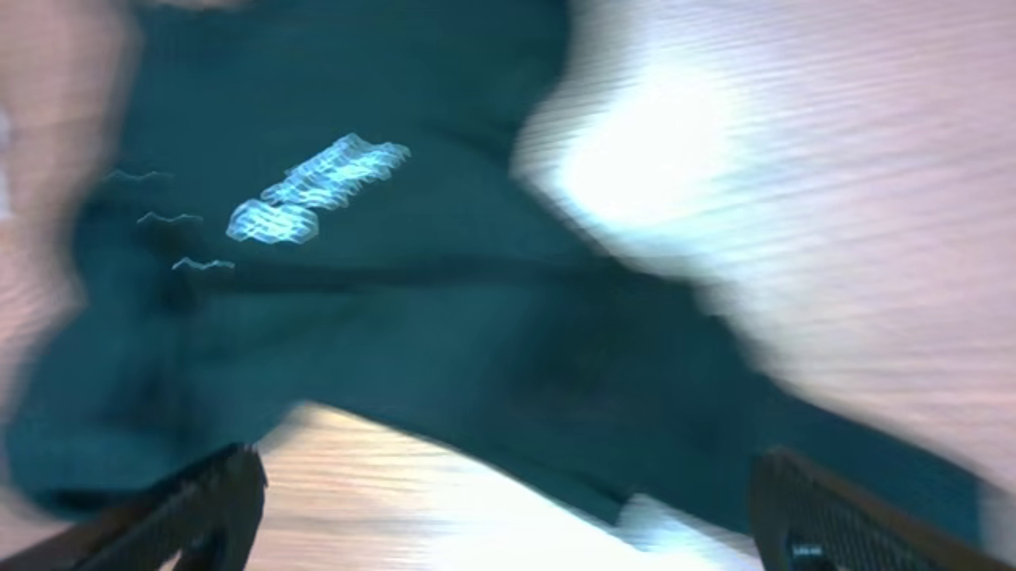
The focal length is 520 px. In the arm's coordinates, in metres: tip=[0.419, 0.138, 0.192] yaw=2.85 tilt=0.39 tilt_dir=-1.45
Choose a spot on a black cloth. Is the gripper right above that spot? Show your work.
Black cloth: pixel (446, 319)
Spot straight below the gripper: (561, 321)
Gap right in the image ~ -0.062 m
Gap up in the image ~ 0.001 m
Image right, in the arm's axes = (cos(yaw), sin(yaw)) = (cos(2.85), sin(2.85)) = (-0.958, 0.287)
Image up, in the arm's axes = (-sin(yaw), cos(yaw)) = (-0.287, -0.958)
Move = gap right * image right + gap up * image up = -0.062 * (-0.958, 0.287) + 0.001 * (-0.287, -0.958) = (0.059, -0.019) m
New position = tip + move = (0.419, 0.138) + (0.059, -0.019) = (0.478, 0.119) m
Distance to move = sqrt(0.059**2 + (-0.019)**2) = 0.062 m
Lined up (within 0.02 m)? 0.062 >= 0.02, so no
